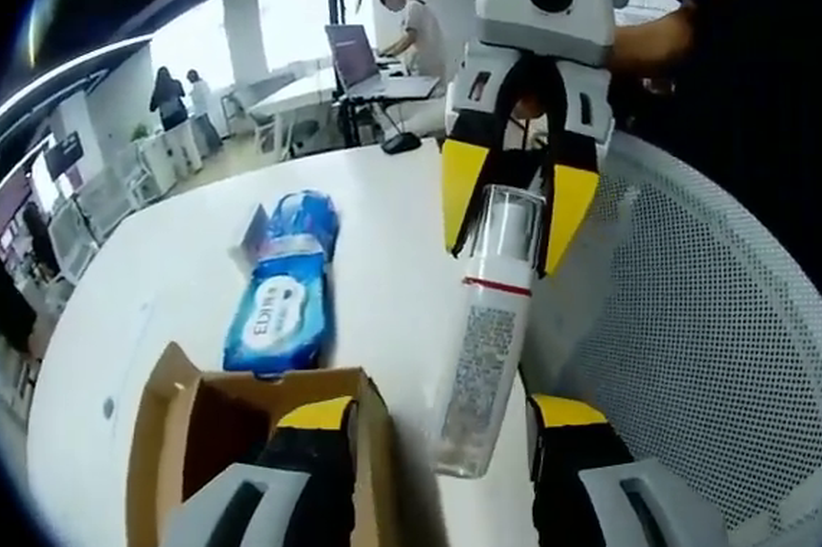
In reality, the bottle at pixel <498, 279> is 2.3 cm wide.
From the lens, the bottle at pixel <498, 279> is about 11.0 cm away.
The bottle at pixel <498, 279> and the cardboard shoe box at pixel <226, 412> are 25.9 cm apart.
